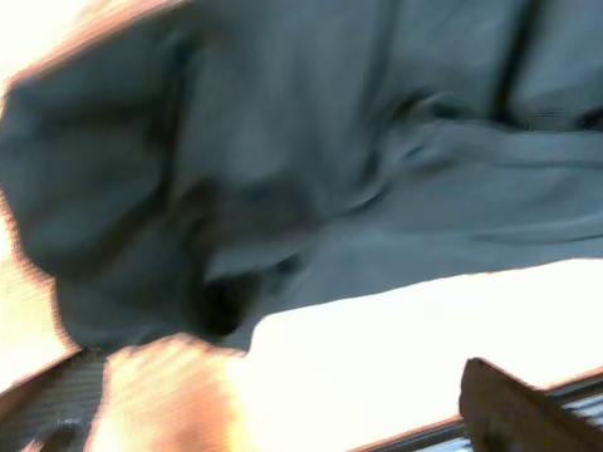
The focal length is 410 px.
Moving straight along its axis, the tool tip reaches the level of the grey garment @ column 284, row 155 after 15 cm.
